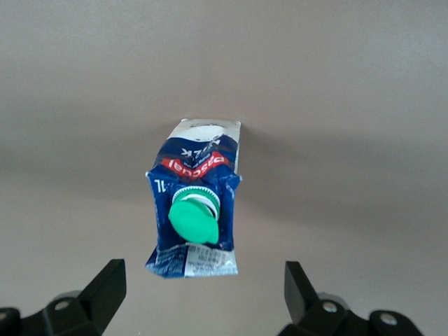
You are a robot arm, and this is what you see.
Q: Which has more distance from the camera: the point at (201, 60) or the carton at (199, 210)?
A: The point at (201, 60).
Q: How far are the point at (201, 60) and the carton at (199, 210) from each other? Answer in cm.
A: 21.9 cm.
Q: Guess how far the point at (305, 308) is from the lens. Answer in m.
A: 0.113 m.
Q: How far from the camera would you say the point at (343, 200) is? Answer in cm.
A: 36.9 cm.
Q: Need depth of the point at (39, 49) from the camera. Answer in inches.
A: 12.6 in.
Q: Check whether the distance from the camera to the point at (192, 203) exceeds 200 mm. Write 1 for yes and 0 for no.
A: 0
